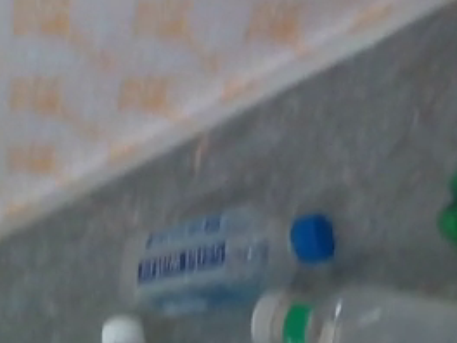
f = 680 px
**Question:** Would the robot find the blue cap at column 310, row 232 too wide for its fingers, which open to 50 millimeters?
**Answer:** Nope.

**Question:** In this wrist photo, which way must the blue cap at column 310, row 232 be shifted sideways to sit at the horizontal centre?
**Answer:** Left.

